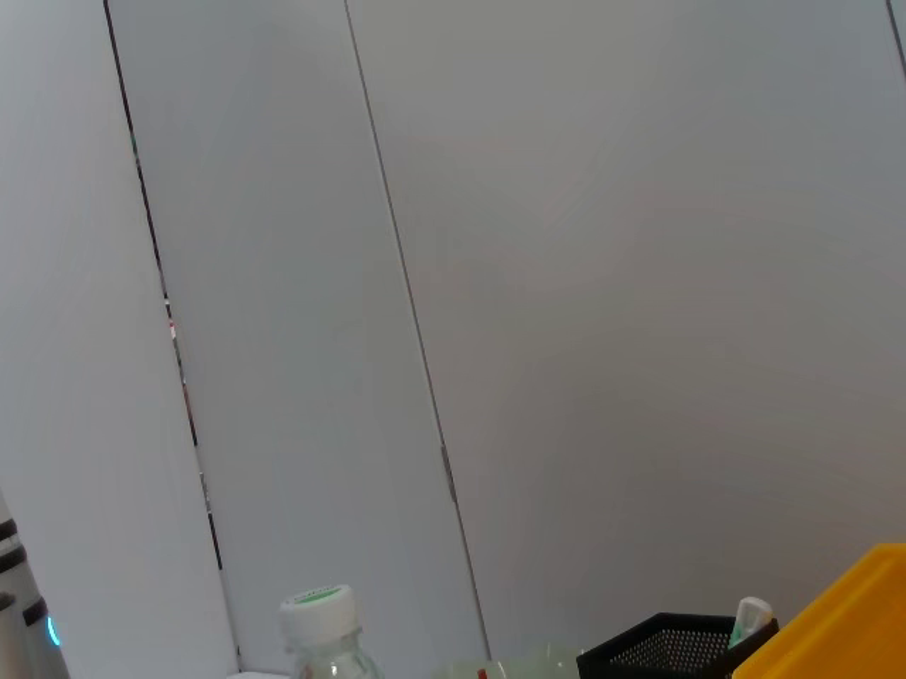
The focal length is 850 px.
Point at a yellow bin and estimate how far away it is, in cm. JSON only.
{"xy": [847, 635], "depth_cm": 38.9}
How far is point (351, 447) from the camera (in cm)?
81.1
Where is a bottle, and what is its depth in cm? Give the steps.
Pixel: (319, 621)
Edge pixels: (287, 645), (360, 631)
Size in the image = √((360 − 287)² + (645 − 631)²) = 74 px
Physical size ≈ 3.0 cm
Distance from the camera = focal length × physical size / size in the image = 850 × 3.0 / 74 = 34.5 cm
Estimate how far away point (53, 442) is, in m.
0.900
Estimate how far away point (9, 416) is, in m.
0.876
